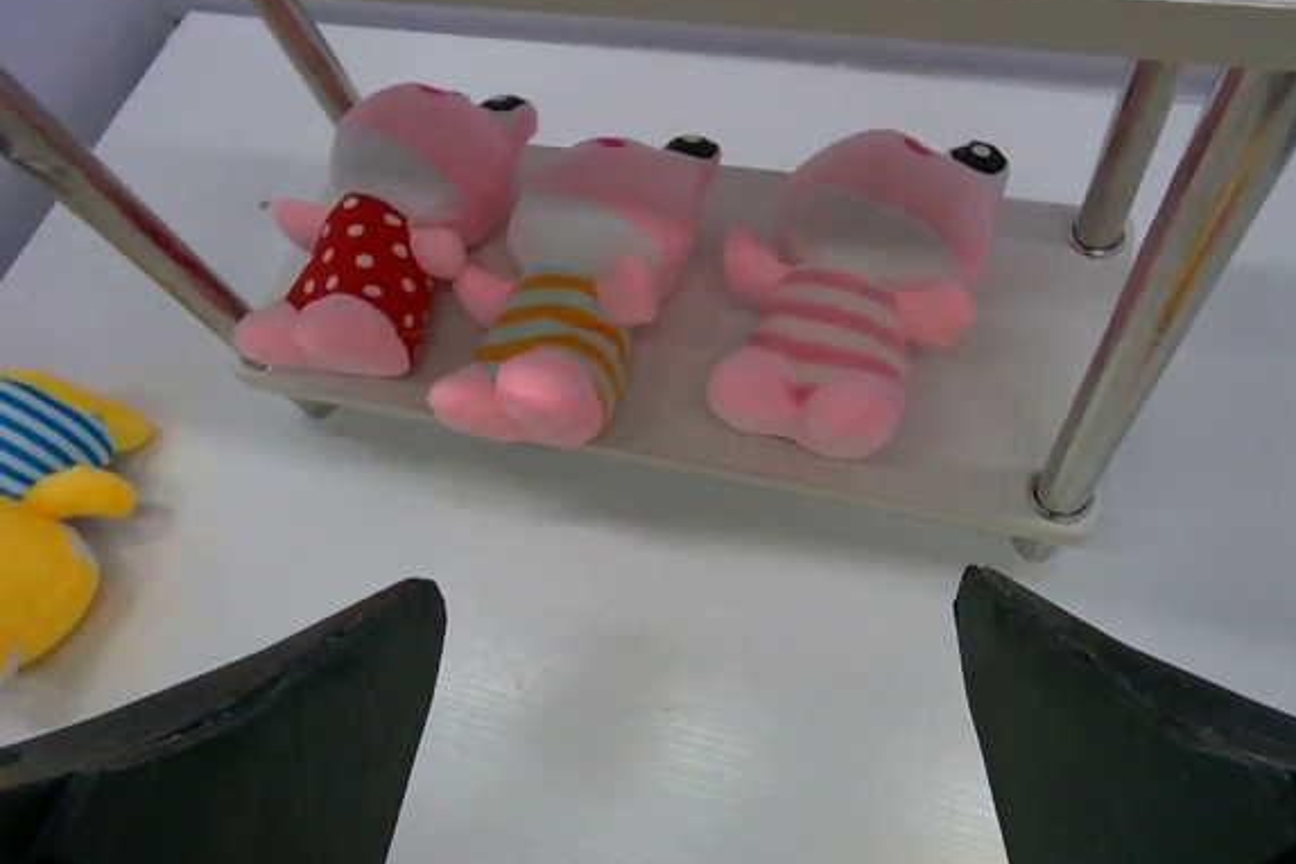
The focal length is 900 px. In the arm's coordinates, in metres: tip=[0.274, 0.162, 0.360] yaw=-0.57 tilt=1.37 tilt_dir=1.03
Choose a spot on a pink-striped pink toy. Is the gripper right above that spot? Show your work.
Pink-striped pink toy: at (871, 268)
Spot straight below the gripper: (818, 837)
Offset right in the picture: about 0.047 m
Offset up in the picture: about 0.230 m
Picture right, in the arm's axes = (cos(yaw), sin(yaw)) = (cos(-0.57), sin(-0.57)) = (0.842, -0.540)
Picture up, in the arm's axes = (-sin(yaw), cos(yaw)) = (0.540, 0.842)
Move = offset right * picture right + offset up * picture up = 0.047 * (0.842, -0.540) + 0.230 * (0.540, 0.842) = (0.164, 0.168) m
Goal = tip + move = (0.274, 0.162) + (0.164, 0.168) = (0.438, 0.330) m
Distance to move = sqrt(0.164^2 + 0.168^2) = 0.235 m
Lined up (within 0.02 m)? 0.235 >= 0.02, so no
